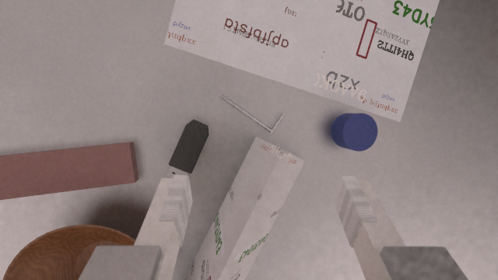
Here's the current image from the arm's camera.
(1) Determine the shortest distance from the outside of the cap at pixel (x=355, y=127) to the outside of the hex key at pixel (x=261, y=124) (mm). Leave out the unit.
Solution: 43
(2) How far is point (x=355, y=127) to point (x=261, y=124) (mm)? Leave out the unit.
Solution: 74
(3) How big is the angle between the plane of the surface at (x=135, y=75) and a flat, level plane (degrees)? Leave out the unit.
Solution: 0
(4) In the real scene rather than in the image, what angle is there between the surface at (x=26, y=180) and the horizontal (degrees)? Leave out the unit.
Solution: 0
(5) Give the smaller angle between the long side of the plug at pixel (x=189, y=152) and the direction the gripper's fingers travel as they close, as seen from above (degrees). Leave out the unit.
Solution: 66
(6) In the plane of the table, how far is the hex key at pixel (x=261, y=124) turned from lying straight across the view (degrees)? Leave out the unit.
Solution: 35
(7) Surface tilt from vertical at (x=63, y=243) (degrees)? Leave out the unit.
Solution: 40
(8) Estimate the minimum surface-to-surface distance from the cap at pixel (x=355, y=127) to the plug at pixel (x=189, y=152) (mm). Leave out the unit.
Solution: 103
